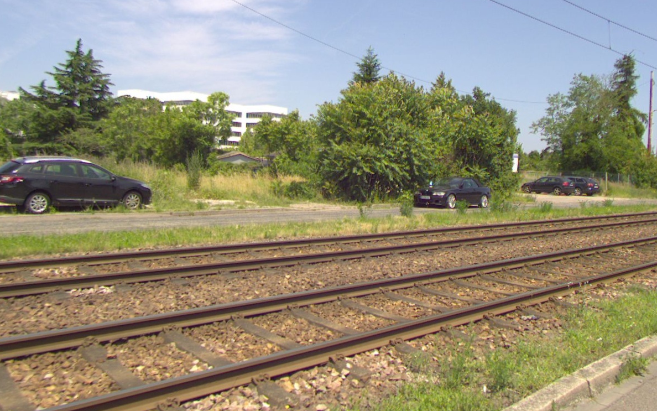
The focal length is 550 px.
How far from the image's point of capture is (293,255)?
857cm

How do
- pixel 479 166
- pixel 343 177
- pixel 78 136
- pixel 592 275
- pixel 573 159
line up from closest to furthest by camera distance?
pixel 592 275, pixel 343 177, pixel 479 166, pixel 573 159, pixel 78 136

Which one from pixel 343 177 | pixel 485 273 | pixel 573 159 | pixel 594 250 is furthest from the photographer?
pixel 573 159

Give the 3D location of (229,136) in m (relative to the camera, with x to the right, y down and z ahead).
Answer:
(-10.42, -7.02, 57.43)

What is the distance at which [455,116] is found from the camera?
30238mm

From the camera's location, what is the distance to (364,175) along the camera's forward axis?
24.7 meters

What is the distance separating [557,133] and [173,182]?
6611cm

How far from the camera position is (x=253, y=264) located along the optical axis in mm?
8093

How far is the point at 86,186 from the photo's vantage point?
1578 cm

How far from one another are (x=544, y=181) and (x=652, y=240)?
32.0m

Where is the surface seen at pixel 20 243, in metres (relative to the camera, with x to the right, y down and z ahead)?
(-4.82, 0.56, 8.56)

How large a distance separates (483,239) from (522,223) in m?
4.80

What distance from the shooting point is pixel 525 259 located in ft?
30.8

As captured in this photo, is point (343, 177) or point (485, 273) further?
point (343, 177)

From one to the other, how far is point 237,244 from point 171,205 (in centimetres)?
909

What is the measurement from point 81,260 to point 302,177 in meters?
17.7

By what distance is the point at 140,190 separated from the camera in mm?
17217

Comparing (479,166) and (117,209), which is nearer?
(117,209)

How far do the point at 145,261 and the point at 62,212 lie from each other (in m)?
8.36

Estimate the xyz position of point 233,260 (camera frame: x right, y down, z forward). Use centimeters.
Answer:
(-136, 74, 783)

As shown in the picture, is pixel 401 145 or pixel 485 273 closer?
pixel 485 273

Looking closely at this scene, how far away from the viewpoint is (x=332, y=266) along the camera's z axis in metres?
8.10

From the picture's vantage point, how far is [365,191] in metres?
23.6
